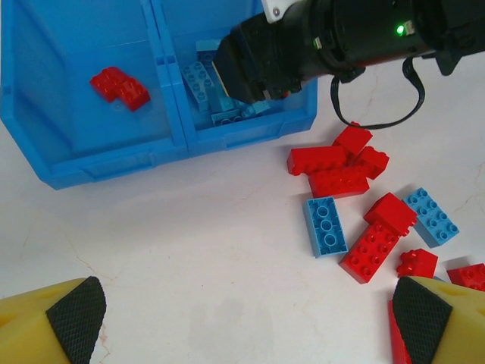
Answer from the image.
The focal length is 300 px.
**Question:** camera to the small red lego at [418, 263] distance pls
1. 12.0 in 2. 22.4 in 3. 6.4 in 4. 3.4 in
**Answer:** 1.

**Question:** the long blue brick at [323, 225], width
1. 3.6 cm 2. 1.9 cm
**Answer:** 1.

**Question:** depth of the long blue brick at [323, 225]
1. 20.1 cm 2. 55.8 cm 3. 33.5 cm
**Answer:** 3.

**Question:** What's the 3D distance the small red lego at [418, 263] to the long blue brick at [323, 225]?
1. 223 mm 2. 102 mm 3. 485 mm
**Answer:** 2.

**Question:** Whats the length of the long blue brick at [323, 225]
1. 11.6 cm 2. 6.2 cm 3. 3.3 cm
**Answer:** 2.

